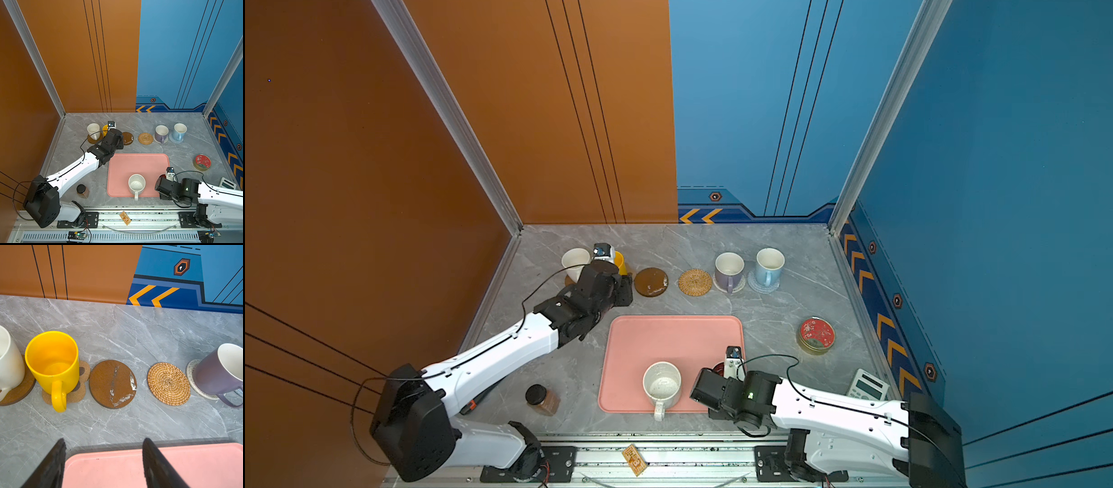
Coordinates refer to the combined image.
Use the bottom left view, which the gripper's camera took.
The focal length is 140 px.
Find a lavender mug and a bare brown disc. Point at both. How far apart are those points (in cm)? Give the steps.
Lavender mug: pixel (222, 372), depth ≈ 27.6 cm
Bare brown disc: pixel (111, 384), depth ≈ 31.3 cm
Gap across the image ≈ 21.9 cm
Depth gap = 31.3 − 27.6 = 3.7 cm
Total distance = √(gap across the image² + depth gap²) = √(21.9² + 3.7²) = 22.2 cm
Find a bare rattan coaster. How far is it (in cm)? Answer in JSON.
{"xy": [169, 383], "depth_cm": 34.2}
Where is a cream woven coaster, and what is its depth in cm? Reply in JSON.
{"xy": [189, 374], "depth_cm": 36.2}
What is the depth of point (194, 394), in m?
0.343
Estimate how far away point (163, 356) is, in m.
0.384
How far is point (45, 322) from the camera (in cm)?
38.6
